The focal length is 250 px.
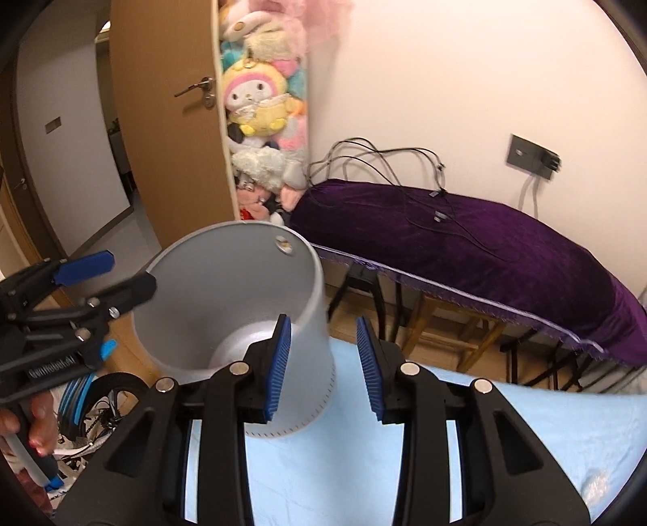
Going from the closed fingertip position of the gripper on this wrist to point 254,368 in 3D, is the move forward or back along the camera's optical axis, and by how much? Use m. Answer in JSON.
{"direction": "back", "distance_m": 0.048}

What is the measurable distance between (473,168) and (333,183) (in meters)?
0.433

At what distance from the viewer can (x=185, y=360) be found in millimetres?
302

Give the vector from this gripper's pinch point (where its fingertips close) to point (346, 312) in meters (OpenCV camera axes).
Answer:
(0.105, 0.206, 0.990)

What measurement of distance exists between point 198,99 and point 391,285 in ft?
3.353

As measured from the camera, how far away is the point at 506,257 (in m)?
0.460

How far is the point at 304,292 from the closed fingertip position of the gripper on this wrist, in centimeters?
23.6

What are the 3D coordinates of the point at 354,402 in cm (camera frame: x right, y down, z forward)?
(5.6, 25.8, 39.3)

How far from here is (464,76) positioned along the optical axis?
0.440 m

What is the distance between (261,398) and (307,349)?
0.516 ft

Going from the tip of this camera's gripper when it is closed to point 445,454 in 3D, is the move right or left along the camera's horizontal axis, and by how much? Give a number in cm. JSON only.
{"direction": "right", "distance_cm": 2.9}

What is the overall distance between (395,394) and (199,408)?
2.54 inches

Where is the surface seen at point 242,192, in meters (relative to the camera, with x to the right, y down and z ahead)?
(-0.230, -0.188, 0.658)

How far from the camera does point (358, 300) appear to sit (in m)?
1.161

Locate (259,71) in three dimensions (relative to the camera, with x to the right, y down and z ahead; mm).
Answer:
(-146, -426, 428)

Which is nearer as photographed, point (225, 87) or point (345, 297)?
point (225, 87)

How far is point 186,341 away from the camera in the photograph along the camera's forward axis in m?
0.319

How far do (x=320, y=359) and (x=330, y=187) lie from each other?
22.29 inches

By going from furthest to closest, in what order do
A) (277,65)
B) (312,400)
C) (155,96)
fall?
(155,96) > (277,65) > (312,400)

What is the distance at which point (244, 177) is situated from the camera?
2.061 ft

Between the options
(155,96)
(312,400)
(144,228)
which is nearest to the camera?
(312,400)

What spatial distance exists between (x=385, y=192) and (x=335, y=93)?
1.105ft

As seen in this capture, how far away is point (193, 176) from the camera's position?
898mm

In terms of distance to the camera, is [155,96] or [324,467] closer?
[324,467]

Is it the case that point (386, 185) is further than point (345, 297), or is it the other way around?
point (345, 297)

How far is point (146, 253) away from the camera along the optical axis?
1.519 metres

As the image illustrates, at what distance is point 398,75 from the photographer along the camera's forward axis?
1.692 feet
